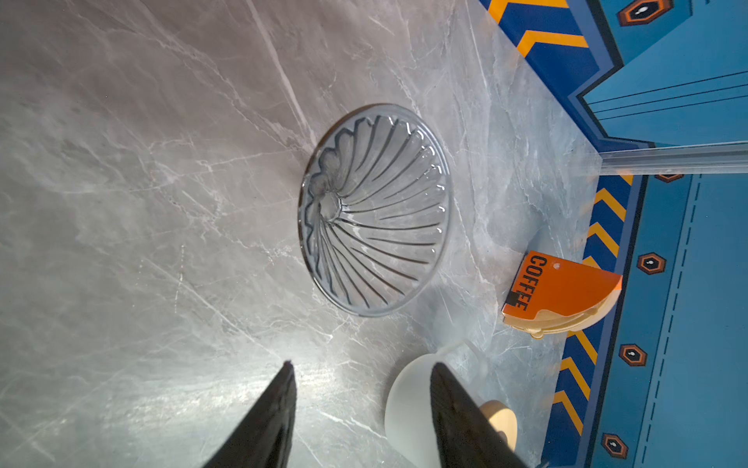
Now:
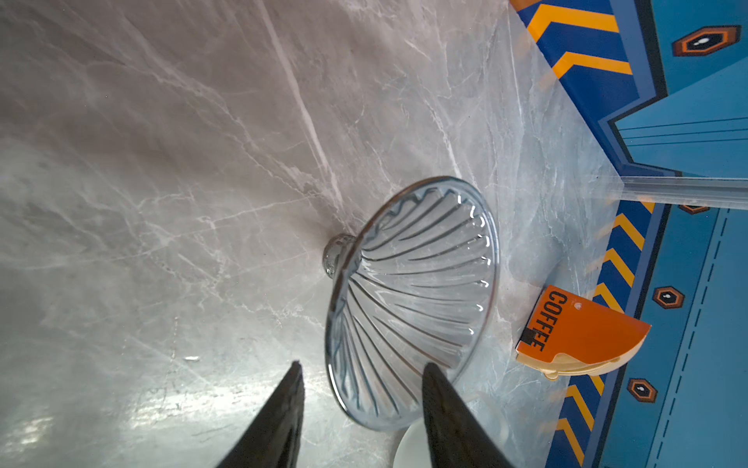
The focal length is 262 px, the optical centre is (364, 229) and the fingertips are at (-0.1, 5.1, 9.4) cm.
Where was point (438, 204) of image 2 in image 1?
[391, 135]
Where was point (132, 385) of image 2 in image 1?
[148, 301]
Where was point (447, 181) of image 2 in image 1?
[393, 108]
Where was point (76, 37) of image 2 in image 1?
[98, 10]
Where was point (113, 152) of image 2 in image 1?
[128, 102]
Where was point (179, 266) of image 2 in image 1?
[183, 201]
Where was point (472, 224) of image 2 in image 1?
[425, 156]
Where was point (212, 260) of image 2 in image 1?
[210, 199]
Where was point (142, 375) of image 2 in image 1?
[156, 293]
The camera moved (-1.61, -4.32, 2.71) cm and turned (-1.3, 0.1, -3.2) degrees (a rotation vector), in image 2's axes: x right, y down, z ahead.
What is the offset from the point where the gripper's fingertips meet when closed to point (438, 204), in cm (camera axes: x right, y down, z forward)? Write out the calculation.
In image 1: (391, 135)
Lens distortion: small, but non-square pixels can throw off triangulation
Depth by eye ~ 12.4 cm
Right of the camera = (x - centre x) * depth / focal length = (438 - 364) * 12.4 / 262 = 3.5 cm
Down from the camera = (y - centre y) * depth / focal length = (204 - 229) * 12.4 / 262 = -1.2 cm
From the fingertips = (right, down, depth) - fingertips = (3.5, -1.2, 12.4) - (-0.1, 5.1, 9.4) = (3.6, -6.3, 3.0) cm
If I closed now, would that point be between the fingertips? no
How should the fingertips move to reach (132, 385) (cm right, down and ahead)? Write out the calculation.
In image 1: (148, 301)
Lens distortion: small
Without the rotation = (148, 301) rotated by (1.3, -0.1, 3.2) degrees = (145, 283)
Shift in y = 283 - 385 = -102 px
Pixels from centre = 283 - 229 = 54 px
Depth = (focal length * move down - pixels from centre * move ahead) / shift = (262 * (-4.32) - 54 * 2.71) / (-102) = (-1131.84 - 146.34) / (-102) = -1278.18 / (-102) = 12.5 cm
Right of the camera ~ -11.0 cm
Down from the camera ~ 7.0 cm
From the fingertips = (right, down, depth) - fingertips = (-11.0, 7.0, 12.5) - (-0.1, 5.1, 9.4) = (-10.9, 1.9, 3.1) cm
If I closed now, would that point be between the fingertips? no
